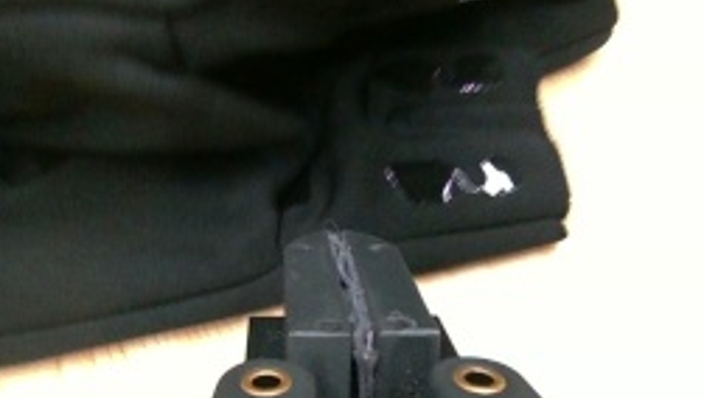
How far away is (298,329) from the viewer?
0.239ft

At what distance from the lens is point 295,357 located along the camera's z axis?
0.072 m

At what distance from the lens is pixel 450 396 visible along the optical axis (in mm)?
65

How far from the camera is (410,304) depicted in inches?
3.09

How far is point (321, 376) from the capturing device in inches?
2.82

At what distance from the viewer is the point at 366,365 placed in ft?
0.237

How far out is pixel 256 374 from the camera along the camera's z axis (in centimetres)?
6.6
